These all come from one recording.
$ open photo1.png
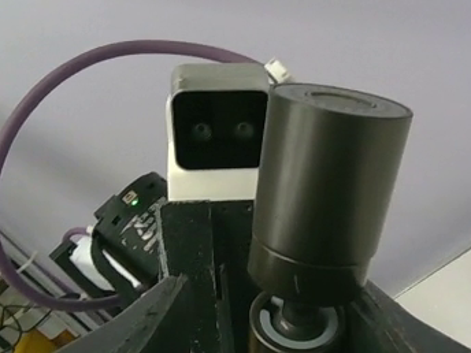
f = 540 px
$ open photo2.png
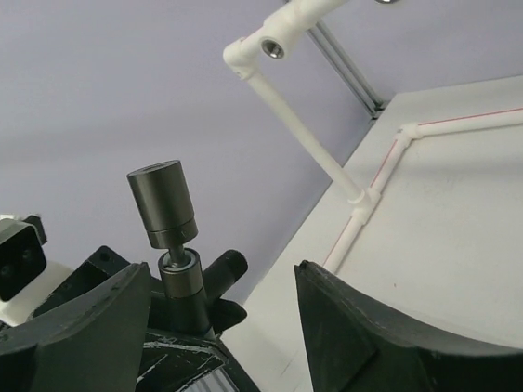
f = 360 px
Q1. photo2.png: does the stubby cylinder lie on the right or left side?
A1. left

